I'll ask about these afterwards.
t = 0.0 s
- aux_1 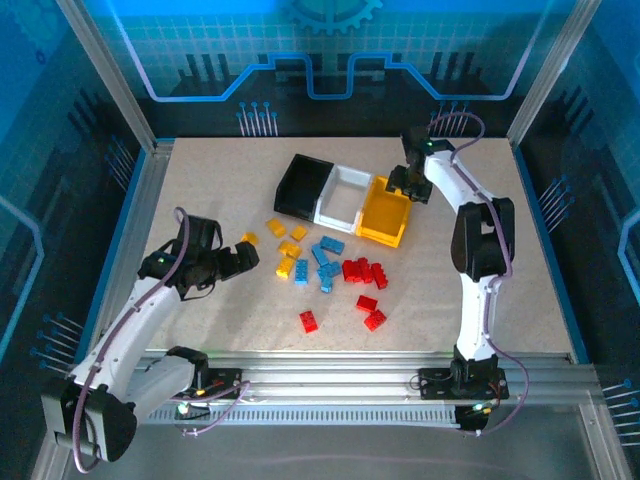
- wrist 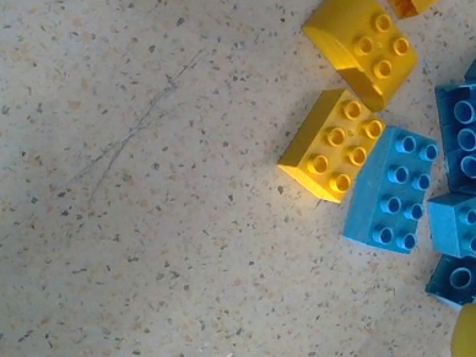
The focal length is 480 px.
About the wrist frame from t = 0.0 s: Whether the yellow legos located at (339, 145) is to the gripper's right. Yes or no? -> yes
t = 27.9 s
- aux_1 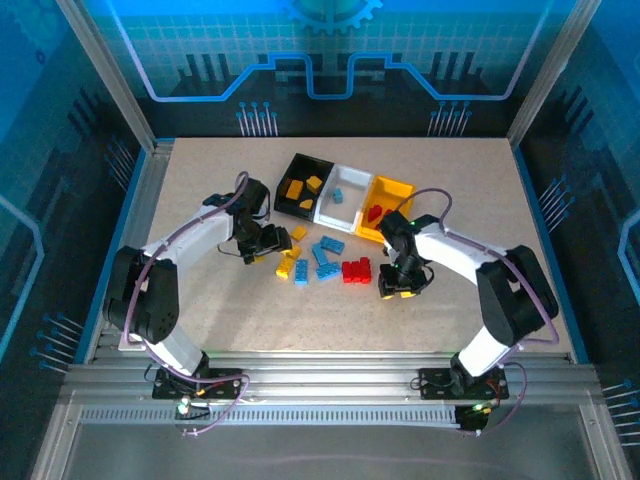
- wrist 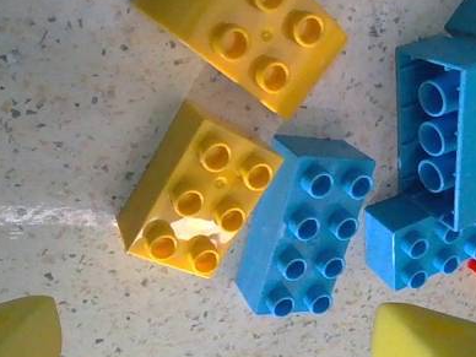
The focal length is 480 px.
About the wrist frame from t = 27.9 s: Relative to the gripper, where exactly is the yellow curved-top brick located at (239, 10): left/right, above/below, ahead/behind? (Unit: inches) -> 0.2 in to the right, 1.9 in up, 2.5 in forward
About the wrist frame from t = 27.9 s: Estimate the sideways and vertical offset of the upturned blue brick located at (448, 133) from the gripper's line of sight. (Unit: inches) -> 3.2 in to the right, 0.1 in up
